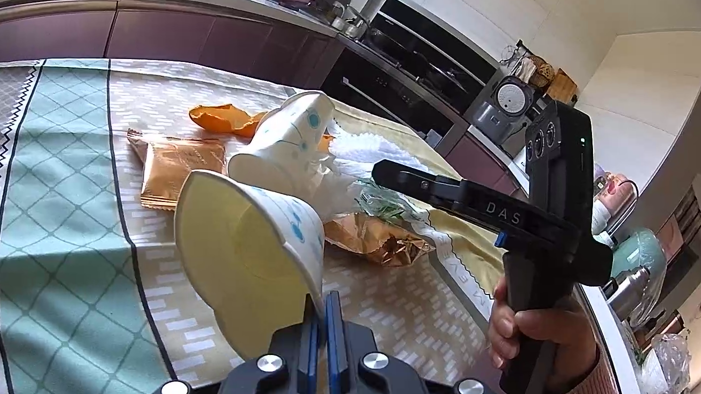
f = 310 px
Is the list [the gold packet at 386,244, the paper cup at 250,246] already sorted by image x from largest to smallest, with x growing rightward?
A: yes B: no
A
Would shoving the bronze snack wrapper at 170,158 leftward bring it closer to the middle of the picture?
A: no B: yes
A
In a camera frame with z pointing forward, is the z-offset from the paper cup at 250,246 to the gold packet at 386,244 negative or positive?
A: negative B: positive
B
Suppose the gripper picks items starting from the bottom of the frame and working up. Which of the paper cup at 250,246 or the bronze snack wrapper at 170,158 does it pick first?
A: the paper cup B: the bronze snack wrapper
A
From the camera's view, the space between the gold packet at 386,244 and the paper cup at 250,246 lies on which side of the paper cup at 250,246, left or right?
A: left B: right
B
